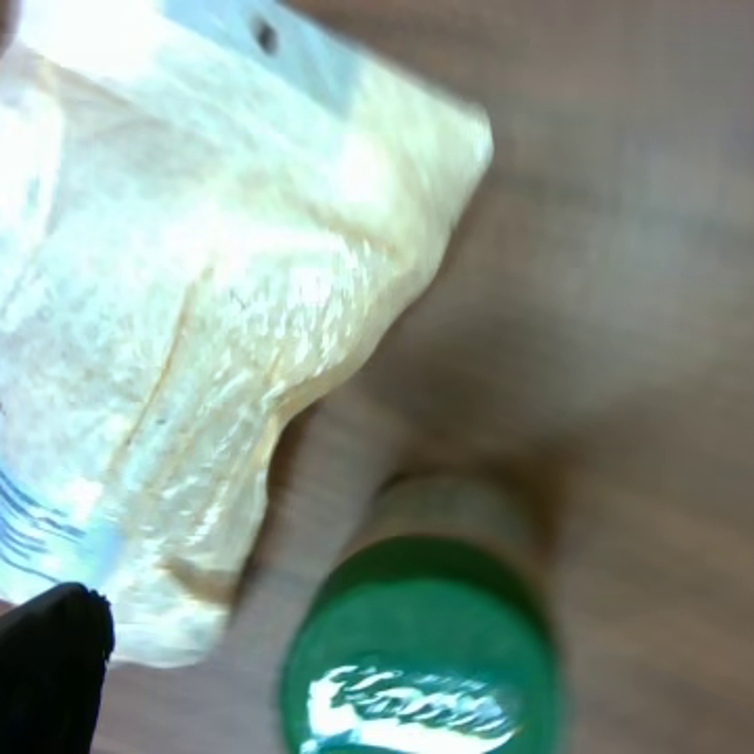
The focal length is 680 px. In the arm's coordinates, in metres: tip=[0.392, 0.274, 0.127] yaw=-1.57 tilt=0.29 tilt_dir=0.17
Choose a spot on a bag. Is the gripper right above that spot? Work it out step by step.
Bag: pixel (214, 176)
Going straight down, the gripper lands at: (479, 420)
Offset right in the image ~ -0.076 m
Offset up in the image ~ 0.075 m
Image right, in the arm's axes = (cos(yaw), sin(yaw)) = (cos(-1.57), sin(-1.57)) = (0.001, -1.000)
Image up, in the arm's axes = (-sin(yaw), cos(yaw)) = (1.000, 0.001)
Move = offset right * image right + offset up * image up = -0.076 * (0.001, -1.000) + 0.075 * (1.000, 0.001) = (0.075, 0.076) m
Goal = tip + move = (0.392, 0.274) + (0.075, 0.076) = (0.467, 0.350) m
Distance to move = sqrt(0.075**2 + 0.076**2) = 0.107 m
Lined up (within 0.02 m)? 0.107 >= 0.02, so no
